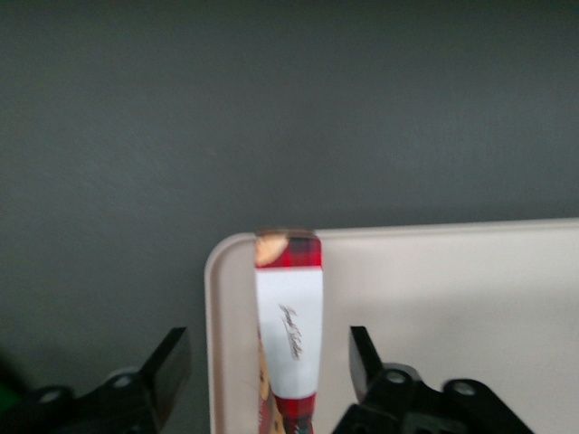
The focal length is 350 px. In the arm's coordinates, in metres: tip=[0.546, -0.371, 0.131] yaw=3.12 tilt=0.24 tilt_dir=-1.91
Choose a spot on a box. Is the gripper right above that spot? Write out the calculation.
Box: at (288, 339)
Going straight down, the gripper lands at: (265, 323)
Gap right in the picture: about 0.012 m
Gap up in the picture: about -0.008 m
Picture right, in the arm's axes = (cos(yaw), sin(yaw)) = (cos(3.12), sin(3.12)) = (-1.000, 0.022)
Picture up, in the arm's axes = (-sin(yaw), cos(yaw)) = (-0.022, -1.000)
Move = gap right * picture right + gap up * picture up = 0.012 * (-1.000, 0.022) + (-0.008) * (-0.022, -1.000) = (-0.012, 0.008) m
Target = tip + move = (0.546, -0.371) + (-0.012, 0.008) = (0.534, -0.363) m
Distance to move = sqrt((-0.012)^2 + 0.008^2) = 0.014 m
Lined up (within 0.02 m)? 0.014 < 0.02, so yes
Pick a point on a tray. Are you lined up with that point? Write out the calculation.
Tray: at (452, 326)
Going straight down, the gripper lands at: (265, 323)
Gap right in the picture: about 0.159 m
Gap up in the picture: about -0.029 m
Picture right, in the arm's axes = (cos(yaw), sin(yaw)) = (cos(3.12), sin(3.12)) = (-1.000, 0.022)
Picture up, in the arm's axes = (-sin(yaw), cos(yaw)) = (-0.022, -1.000)
Move = gap right * picture right + gap up * picture up = 0.159 * (-1.000, 0.022) + (-0.029) * (-0.022, -1.000) = (-0.158, 0.032) m
Target = tip + move = (0.546, -0.371) + (-0.158, 0.032) = (0.388, -0.339) m
Distance to move = sqrt((-0.158)^2 + 0.032^2) = 0.161 m
Lined up (within 0.02 m)? 0.161 >= 0.02, so no
